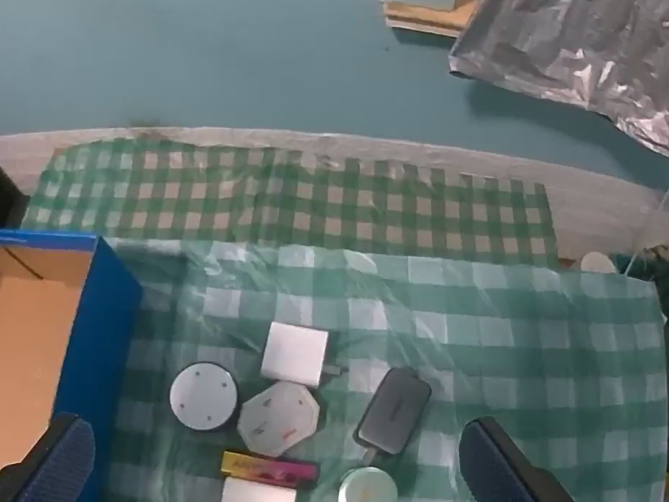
Were the photo printed and hung upside down on a wall, which of the white square block at 295,355 or the pink-yellow bar would be seen nearer the ceiling?

The pink-yellow bar

If the wrist rolled 180 degrees so the camera is upside down, would the black charger show up to the left or right of the pink-yellow bar?

Left

